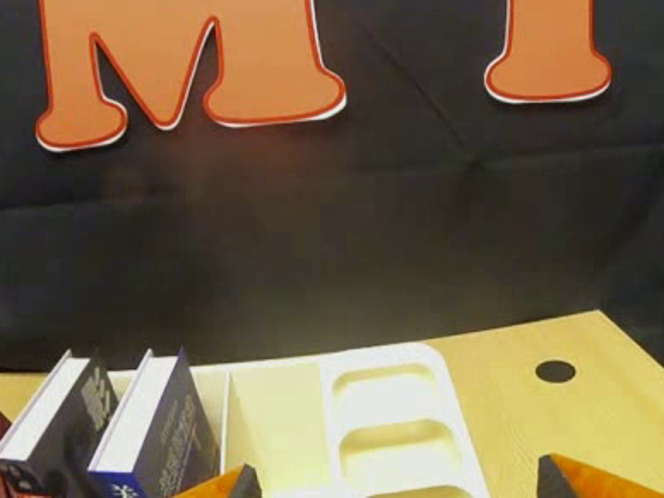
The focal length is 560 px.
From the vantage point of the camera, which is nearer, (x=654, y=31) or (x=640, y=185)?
(x=654, y=31)

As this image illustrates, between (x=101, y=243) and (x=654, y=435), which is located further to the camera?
(x=101, y=243)

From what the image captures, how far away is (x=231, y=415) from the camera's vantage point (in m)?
0.457

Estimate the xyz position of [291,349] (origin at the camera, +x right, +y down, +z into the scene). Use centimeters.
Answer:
(-5.8, 16.3, 77.2)

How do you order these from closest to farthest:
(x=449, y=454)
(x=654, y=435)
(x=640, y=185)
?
(x=449, y=454)
(x=654, y=435)
(x=640, y=185)

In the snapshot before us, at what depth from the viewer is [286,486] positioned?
0.519 metres

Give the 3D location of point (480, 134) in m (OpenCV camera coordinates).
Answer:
(0.167, -0.148, 0.596)

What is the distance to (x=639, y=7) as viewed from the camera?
511 mm

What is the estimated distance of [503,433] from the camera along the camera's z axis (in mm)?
575

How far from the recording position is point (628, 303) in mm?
757

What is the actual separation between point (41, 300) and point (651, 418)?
0.805 metres

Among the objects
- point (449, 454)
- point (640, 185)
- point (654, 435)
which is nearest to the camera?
point (449, 454)

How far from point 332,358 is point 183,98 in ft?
1.124

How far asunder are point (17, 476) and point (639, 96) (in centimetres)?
75.3

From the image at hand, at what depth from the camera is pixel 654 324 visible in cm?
75.7

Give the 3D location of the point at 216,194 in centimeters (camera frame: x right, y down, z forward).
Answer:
(-13.4, -7.1, 62.2)

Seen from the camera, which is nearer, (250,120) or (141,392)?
(141,392)

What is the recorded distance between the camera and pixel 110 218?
632mm

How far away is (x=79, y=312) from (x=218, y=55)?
1.428ft

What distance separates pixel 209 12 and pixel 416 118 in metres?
0.259

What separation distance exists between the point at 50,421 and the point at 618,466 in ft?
1.751

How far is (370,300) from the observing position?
0.726 metres

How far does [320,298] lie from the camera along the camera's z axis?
2.355 ft
